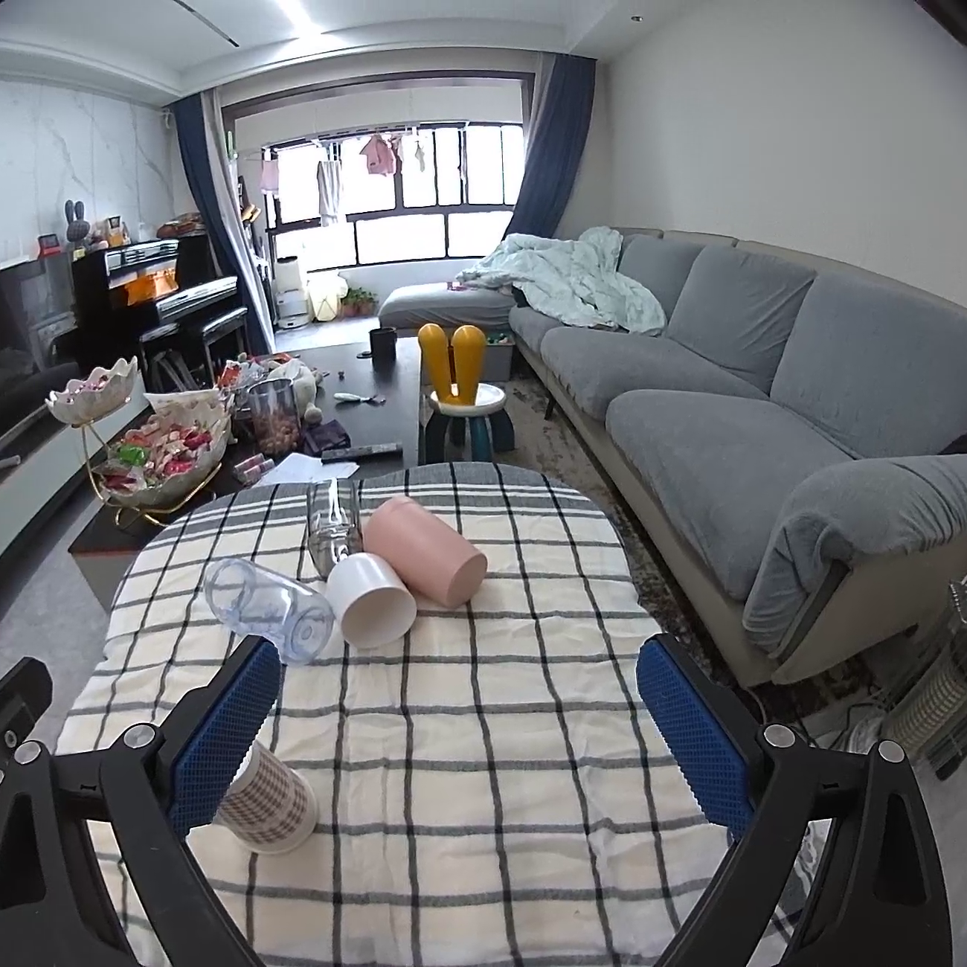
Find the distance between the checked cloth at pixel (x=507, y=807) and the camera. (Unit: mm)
263 millimetres.
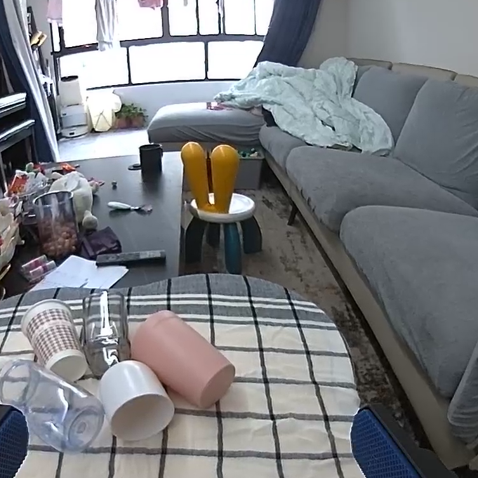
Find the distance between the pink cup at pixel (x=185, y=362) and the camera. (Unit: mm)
405 millimetres.
